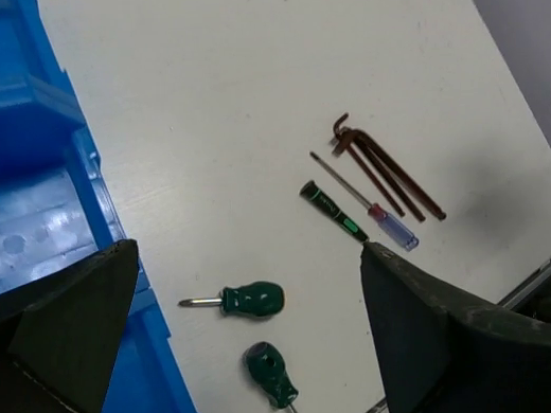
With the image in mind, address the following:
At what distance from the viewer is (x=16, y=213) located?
13.26 inches

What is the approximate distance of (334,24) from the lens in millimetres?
561

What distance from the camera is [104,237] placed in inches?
13.14

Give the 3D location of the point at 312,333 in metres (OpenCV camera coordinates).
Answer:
(0.038, 0.131, 0.432)

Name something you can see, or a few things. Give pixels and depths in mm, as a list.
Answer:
- bin [27,227]: 338 mm

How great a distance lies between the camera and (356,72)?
0.556 metres

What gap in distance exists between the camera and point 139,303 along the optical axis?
299 mm

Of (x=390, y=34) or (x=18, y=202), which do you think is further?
(x=390, y=34)

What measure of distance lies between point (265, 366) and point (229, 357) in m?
0.039

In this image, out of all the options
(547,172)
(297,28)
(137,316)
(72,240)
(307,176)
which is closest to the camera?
(137,316)

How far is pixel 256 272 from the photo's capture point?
1.385 ft

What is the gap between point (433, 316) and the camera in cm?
8.6

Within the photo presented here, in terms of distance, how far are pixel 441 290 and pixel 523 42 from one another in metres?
0.815

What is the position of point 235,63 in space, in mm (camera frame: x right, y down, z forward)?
(-46, -165, 475)

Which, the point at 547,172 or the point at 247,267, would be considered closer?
the point at 247,267

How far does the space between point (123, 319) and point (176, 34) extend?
1.289ft

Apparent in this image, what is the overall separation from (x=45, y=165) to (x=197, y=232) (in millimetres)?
148

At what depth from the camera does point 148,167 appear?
0.401 m
